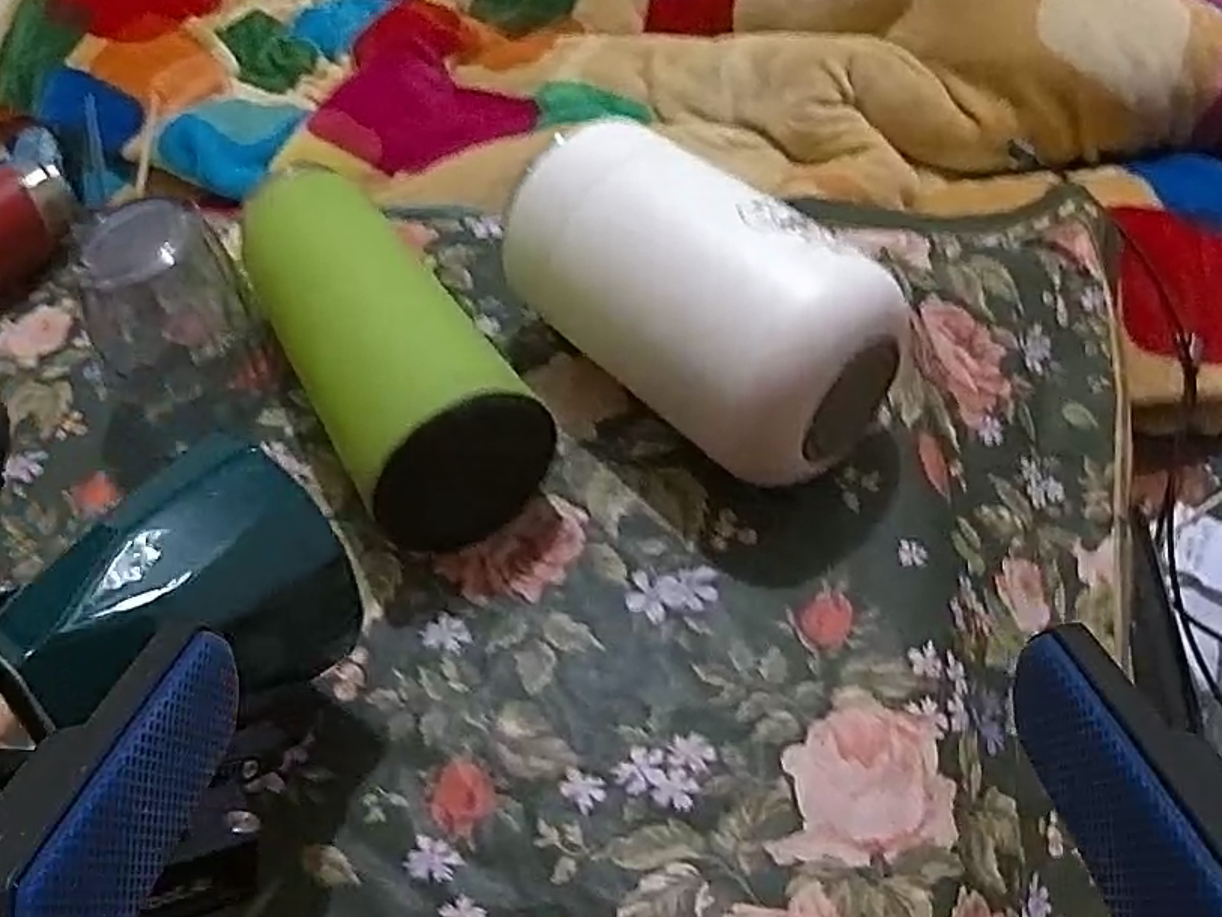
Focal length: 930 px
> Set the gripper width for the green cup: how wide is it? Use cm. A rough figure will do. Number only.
6
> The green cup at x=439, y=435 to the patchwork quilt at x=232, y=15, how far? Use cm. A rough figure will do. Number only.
70
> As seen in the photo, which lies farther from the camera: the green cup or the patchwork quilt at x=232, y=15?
patchwork quilt
